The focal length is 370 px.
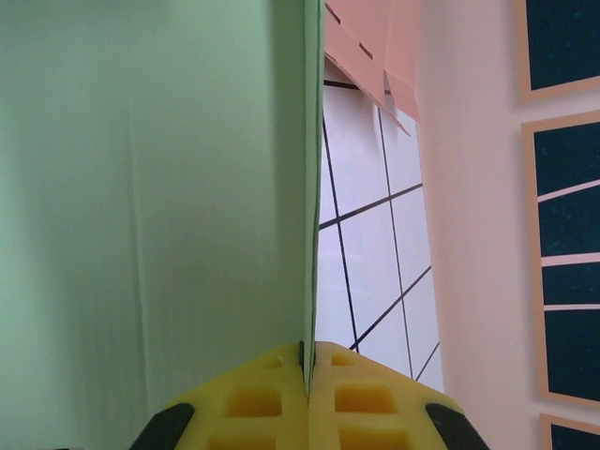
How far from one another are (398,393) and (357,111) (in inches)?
10.79

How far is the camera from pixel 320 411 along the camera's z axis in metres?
0.061

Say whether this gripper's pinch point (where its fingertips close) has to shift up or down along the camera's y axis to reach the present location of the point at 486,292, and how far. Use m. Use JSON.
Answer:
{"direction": "down", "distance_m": 0.043}

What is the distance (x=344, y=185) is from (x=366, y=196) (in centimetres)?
3.7

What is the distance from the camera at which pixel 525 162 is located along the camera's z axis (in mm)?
401

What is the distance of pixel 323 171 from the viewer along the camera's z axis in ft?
0.863

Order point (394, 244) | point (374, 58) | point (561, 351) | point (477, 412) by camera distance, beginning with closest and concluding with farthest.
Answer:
point (374, 58), point (394, 244), point (561, 351), point (477, 412)

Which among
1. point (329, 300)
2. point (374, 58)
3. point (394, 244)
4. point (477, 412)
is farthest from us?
point (477, 412)

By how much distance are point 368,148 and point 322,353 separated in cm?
26.3

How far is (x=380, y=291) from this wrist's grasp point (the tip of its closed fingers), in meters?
0.248

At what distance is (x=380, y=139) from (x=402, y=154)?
5.5 cm

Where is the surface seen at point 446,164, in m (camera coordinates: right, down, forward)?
(0.178, -0.078, 0.446)

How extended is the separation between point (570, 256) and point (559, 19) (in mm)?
241

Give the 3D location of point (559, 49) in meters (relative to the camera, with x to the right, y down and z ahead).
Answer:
(0.258, -0.178, 0.364)

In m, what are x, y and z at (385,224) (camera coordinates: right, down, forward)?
(0.080, -0.004, 0.344)

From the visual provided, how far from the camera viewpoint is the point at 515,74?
15.28 inches

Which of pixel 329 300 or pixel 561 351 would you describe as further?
pixel 561 351

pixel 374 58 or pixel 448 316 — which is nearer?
pixel 374 58

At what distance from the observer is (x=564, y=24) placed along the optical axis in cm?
35.8

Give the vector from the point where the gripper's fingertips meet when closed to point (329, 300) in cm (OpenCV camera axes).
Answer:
(1.9, 1.6, 16.9)

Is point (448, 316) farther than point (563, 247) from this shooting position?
Yes

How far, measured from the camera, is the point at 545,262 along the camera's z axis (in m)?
0.412

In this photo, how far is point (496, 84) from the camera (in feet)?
1.312

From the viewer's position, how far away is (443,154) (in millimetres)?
446

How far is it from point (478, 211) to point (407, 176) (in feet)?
0.373

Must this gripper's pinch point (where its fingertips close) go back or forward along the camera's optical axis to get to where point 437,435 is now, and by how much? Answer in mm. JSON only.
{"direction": "back", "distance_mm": 39}

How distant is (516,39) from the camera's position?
0.381 metres
